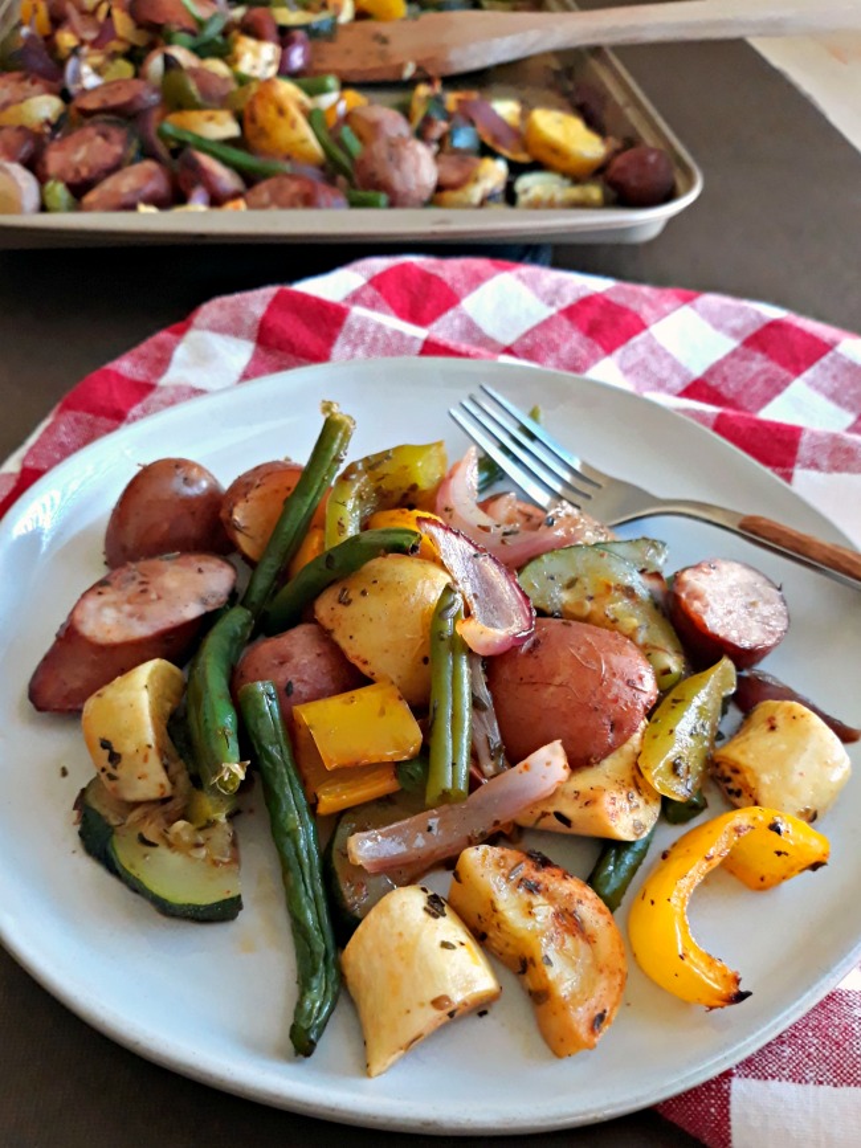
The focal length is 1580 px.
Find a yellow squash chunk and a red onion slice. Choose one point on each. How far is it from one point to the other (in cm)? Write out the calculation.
Yellow squash chunk: pixel (545, 940), depth: about 40.1 cm
Red onion slice: pixel (461, 816), depth: about 42.6 cm
Offset in the image plane: about 3.5 cm
Depth offset = 42.6 - 40.1 = 2.5 cm
Total distance = sqrt(offset in the image plane^2 + depth offset^2) = sqrt(3.5^2 + 2.5^2) = 4.3 cm
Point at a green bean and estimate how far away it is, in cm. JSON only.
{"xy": [296, 865], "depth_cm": 41.7}
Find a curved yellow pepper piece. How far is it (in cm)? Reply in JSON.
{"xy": [684, 871], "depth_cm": 41.8}
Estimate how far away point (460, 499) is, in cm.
50.2
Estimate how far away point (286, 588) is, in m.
0.47
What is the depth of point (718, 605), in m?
0.48
